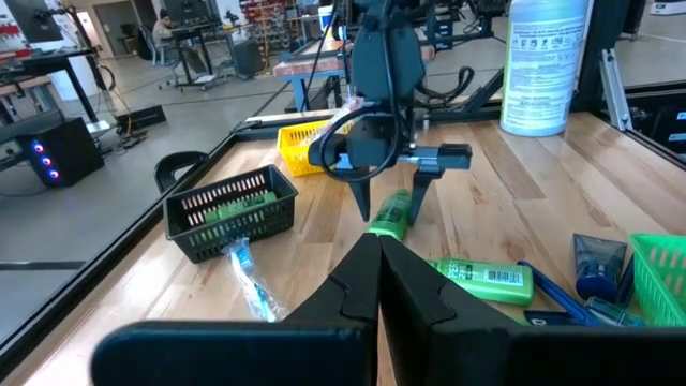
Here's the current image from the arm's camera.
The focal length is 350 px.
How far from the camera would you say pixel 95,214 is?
~2.45 metres.
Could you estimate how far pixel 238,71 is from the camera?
~5.12 metres.
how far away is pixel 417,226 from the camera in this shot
~0.42 metres.
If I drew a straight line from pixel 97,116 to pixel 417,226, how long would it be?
~4.51 metres.
